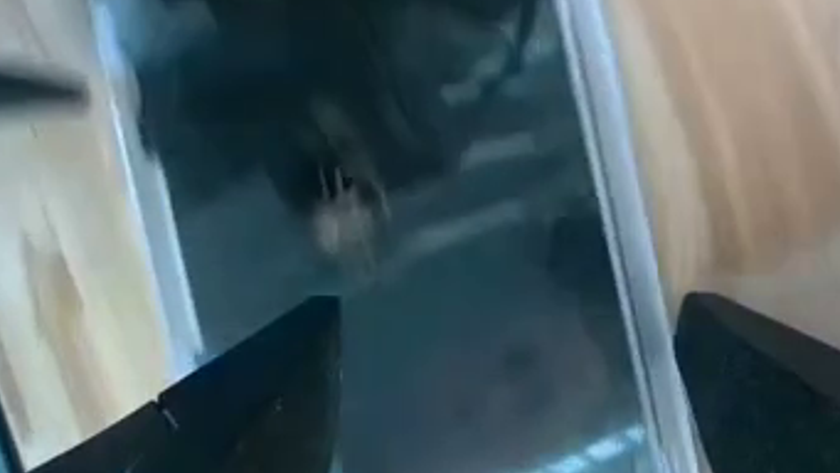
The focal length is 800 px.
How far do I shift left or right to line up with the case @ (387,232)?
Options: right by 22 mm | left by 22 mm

left by 22 mm

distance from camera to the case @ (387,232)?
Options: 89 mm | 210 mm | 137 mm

137 mm

